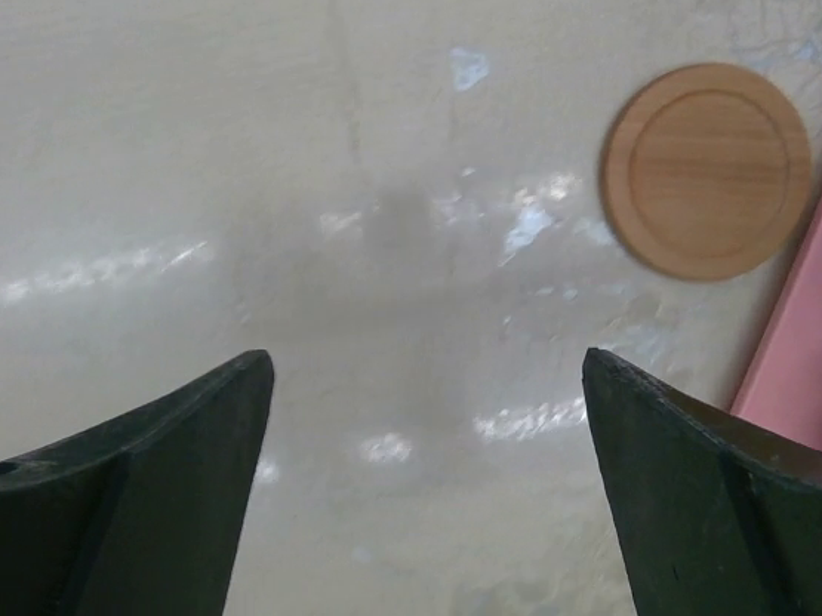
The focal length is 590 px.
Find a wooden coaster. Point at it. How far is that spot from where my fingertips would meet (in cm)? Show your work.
Where the fingertips would meet: pixel (427, 363), depth ≈ 14.9 cm
Wooden coaster: pixel (708, 162), depth ≈ 24.2 cm
Ahead = object depth - fingertip depth = 24.2 - 14.9 = 9.3 cm
Right of the fingertips ≈ 11.7 cm
Down from the fingertips ≈ -7.3 cm
Distance = √(ahead² + right² + down²) = √(9.3² + 11.7² + (-7.3)²) = 16.6 cm
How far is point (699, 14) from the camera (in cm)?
24.1
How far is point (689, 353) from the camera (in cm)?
25.6
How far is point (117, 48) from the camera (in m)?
0.228
